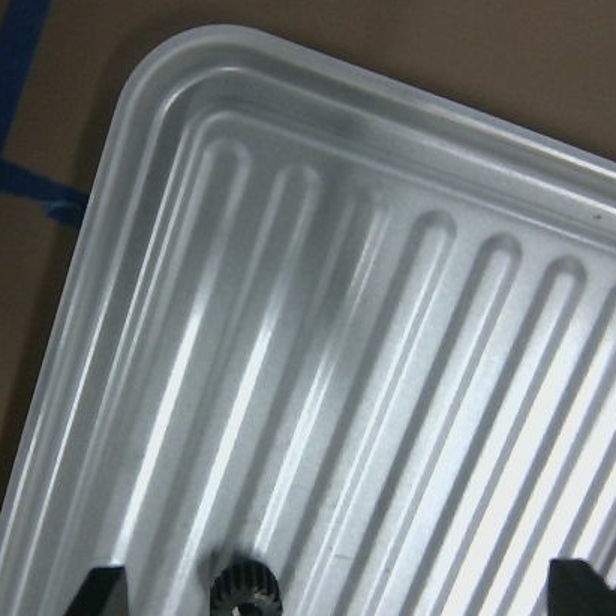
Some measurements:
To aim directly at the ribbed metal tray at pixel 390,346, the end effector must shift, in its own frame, up.
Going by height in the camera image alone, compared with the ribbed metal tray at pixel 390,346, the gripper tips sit lower.
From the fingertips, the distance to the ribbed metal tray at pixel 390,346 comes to 0.069 metres.
